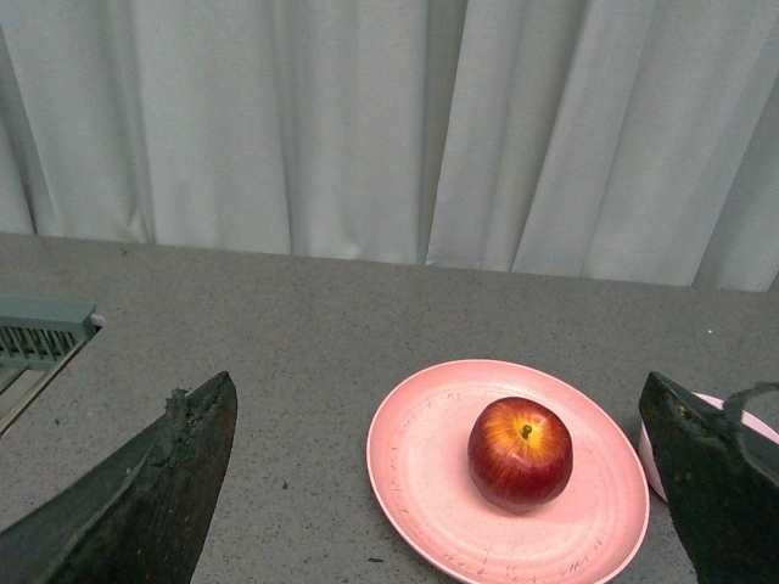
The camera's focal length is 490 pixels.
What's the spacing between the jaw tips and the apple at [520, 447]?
0.275 m
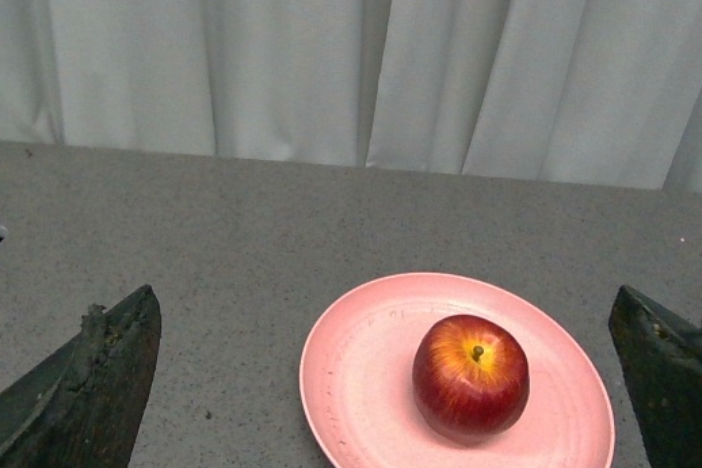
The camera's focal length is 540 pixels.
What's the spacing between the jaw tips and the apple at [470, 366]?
0.273 m
